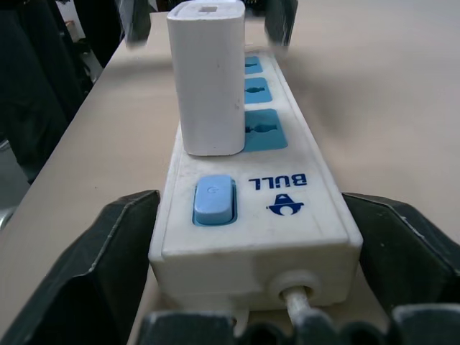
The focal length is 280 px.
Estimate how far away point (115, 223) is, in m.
0.07
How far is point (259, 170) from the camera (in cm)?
9.4
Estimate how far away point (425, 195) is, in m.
0.12
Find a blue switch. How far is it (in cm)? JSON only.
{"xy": [214, 200], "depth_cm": 7.9}
